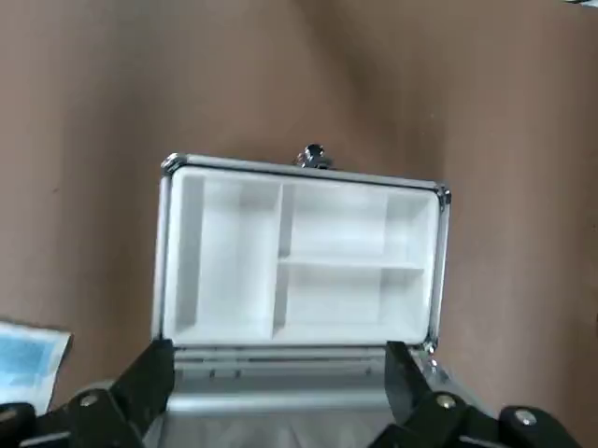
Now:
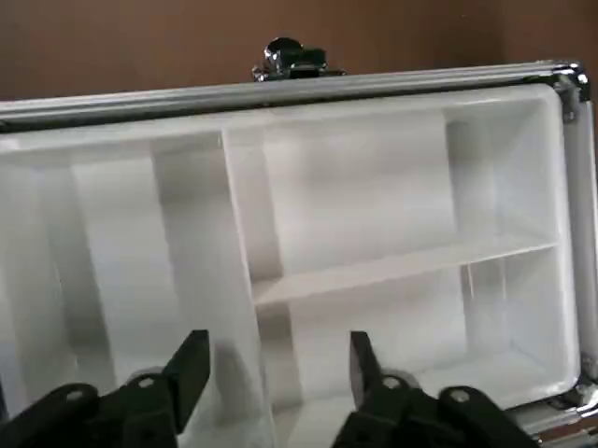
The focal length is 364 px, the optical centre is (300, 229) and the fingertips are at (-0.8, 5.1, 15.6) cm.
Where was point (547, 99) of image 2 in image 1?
[432, 198]
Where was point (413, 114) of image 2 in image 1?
[373, 192]
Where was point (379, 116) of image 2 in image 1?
[356, 190]
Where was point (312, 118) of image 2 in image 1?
[323, 185]
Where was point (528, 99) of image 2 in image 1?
[425, 197]
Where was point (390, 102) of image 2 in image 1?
[362, 185]
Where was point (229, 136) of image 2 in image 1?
[283, 187]
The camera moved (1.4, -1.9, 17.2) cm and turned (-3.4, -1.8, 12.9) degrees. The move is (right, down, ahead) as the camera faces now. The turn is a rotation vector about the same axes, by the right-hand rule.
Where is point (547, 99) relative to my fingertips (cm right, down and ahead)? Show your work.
Match in image 1: (432, 198)
Lens distortion: small
With the camera's turn undone = (432, 198) rotated by (3.4, 1.8, -12.9) degrees = (433, 145)
Shift in x = 433 - 547 = -114 px
Pixels from centre = 433 - 300 = 133 px
Depth = (focal length × move right - pixels from centre × move ahead) / shift = (364 × 1.4 - 133 × 17.2) / (-114) = (509.6 - 2287.6) / (-114) = -1778 / (-114) = 15.6 cm
Right of the camera ≈ 10.7 cm
Down from the camera ≈ -5.7 cm
From the fingertips = (right, down, depth) - fingertips = (10.7, -5.7, 15.6) - (-0.8, 5.1, 15.6) = (11.5, -10.8, 0.0) cm
Would the fingertips close on that exact spot? no
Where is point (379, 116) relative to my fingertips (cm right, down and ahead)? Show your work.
Match in image 1: (356, 190)
Lens distortion: small
With the camera's turn undone = (356, 190) rotated by (3.4, 1.8, -12.9) degrees = (356, 155)
Shift in y = 155 - 116 = 39 px
Pixels from centre = 155 - 229 = -74 px
Depth = (focal length × move down - pixels from centre × move ahead) / shift = (364 × (-1.9) - (-74) × 17.2) / 39 = (-691.6 - (-1272.8)) / 39 = 581.2 / 39 = 14.9 cm
Right of the camera = (x - centre x) × depth / focal length = (379 - 300) × 14.9 / 364 = 3.2 cm
Down from the camera = (y - centre y) × depth / focal length = (116 - 229) × 14.9 / 364 = -4.6 cm
From the fingertips = (right, down, depth) - fingertips = (3.2, -4.6, 14.9) - (-0.8, 5.1, 15.6) = (4.0, -9.7, -0.7) cm
Would the fingertips close on that exact spot? no
